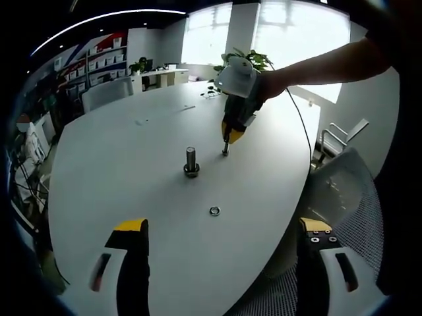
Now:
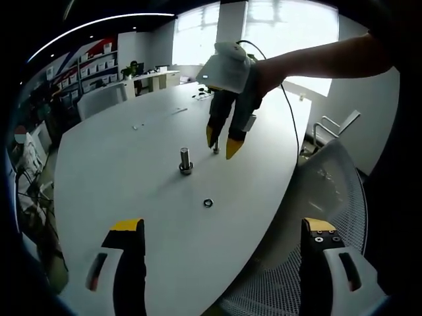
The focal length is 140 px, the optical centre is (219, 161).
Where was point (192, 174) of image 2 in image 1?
[198, 177]
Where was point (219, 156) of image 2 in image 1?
[228, 159]
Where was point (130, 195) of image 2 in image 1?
[127, 197]
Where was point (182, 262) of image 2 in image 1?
[182, 276]
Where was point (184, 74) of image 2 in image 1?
[193, 73]
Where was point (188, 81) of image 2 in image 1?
[196, 80]
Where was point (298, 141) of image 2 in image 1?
[310, 146]
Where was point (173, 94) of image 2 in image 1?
[181, 91]
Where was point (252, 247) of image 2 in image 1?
[260, 262]
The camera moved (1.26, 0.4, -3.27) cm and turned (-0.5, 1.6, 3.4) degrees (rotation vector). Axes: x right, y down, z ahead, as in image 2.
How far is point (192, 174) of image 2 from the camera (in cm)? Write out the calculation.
Match in image 1: (198, 177)
Lens distortion: small
Without the rotation = (198, 177) rotated by (0.5, -1.6, -3.4) degrees = (195, 177)
Disparity in x = 195 − 192 = 3 px, too small to triangulate
Estimated depth ≈ 33.6 cm
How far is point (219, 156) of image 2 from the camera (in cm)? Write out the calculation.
Match in image 1: (228, 159)
Lens distortion: small
Without the rotation = (228, 159) rotated by (0.5, -1.6, -3.4) degrees = (224, 157)
Disparity in x = 224 − 219 = 5 px, too small to triangulate
Estimated depth ≈ 39.7 cm
